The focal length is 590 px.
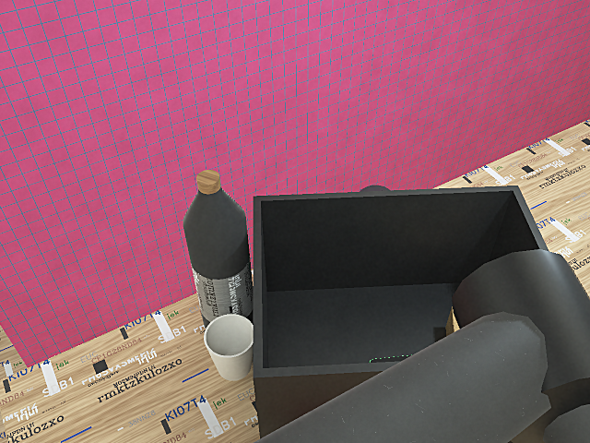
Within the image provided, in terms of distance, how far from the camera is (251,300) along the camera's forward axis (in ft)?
3.04

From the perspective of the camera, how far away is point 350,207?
881mm

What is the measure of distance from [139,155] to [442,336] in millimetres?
668

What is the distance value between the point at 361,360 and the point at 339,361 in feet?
0.12

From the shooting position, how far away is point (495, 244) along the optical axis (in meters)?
0.95

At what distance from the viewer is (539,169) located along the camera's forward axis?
1.24m

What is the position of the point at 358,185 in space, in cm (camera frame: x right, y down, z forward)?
(17.2, -9.9, 159.1)

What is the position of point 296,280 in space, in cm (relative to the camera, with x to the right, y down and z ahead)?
(0.2, 10.0, 99.9)

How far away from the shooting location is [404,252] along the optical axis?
96.2cm

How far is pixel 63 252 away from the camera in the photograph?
3.988 feet

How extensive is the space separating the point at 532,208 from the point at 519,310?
2.713 feet

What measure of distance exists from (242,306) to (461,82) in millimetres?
959

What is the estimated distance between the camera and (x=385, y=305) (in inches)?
39.14

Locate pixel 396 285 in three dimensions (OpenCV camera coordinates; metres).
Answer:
(0.178, 0.112, 1.024)

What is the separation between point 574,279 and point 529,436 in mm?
116

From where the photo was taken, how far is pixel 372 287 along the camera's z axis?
1.02 metres

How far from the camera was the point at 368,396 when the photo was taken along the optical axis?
322 millimetres

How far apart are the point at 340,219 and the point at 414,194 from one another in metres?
0.12
